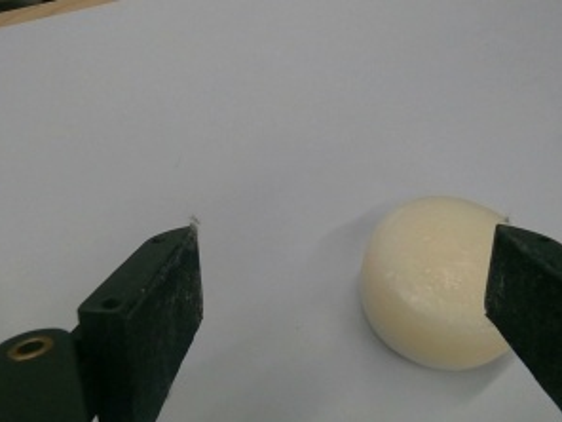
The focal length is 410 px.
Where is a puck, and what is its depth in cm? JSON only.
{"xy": [435, 280], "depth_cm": 14.6}
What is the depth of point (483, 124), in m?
0.252
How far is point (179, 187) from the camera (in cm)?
21.2
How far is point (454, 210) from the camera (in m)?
0.164
